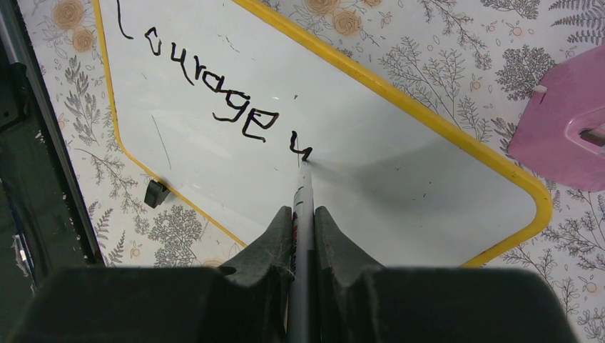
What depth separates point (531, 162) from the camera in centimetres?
29.6

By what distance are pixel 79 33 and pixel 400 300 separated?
47.1 cm

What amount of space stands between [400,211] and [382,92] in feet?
0.232

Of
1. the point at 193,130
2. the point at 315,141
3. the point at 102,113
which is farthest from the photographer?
the point at 102,113

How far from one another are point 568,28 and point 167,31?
1.265 ft

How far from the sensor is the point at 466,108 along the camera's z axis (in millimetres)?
318

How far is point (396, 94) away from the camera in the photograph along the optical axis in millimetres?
143

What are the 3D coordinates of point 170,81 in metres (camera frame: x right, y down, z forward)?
(-0.095, -0.066, 0.216)

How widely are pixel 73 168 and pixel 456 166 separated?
392 millimetres

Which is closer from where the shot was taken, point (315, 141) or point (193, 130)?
point (315, 141)

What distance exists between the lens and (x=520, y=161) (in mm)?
306

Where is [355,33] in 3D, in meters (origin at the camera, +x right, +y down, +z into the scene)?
(0.055, -0.154, 0.335)

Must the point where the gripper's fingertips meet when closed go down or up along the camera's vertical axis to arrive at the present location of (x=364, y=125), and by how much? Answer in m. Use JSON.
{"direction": "up", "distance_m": 0.044}

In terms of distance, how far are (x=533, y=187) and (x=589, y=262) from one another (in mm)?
248

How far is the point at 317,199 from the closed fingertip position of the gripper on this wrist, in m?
0.059

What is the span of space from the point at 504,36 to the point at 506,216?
264mm

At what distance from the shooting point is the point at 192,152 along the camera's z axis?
25.2cm

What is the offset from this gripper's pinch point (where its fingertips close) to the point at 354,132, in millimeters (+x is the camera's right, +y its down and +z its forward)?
(27, -41, 16)

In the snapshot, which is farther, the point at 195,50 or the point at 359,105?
the point at 195,50

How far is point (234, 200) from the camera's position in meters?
0.261

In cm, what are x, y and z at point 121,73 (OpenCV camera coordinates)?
(-14.3, -7.9, 23.9)

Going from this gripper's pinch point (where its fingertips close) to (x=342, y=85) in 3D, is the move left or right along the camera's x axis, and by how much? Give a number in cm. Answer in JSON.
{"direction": "right", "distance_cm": 1.9}

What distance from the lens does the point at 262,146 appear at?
206 millimetres

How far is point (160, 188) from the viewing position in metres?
0.300

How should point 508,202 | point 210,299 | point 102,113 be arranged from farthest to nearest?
point 102,113 > point 508,202 > point 210,299

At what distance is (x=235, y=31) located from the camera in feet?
0.545

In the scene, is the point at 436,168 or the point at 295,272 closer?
the point at 295,272
